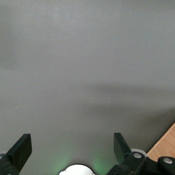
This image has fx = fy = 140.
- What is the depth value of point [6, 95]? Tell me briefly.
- I'd say 56.1 centimeters.
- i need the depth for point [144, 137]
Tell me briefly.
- It's 59.7 centimeters away.
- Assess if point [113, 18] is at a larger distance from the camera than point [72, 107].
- no
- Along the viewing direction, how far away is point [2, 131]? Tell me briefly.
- Looks like 60.9 centimeters.
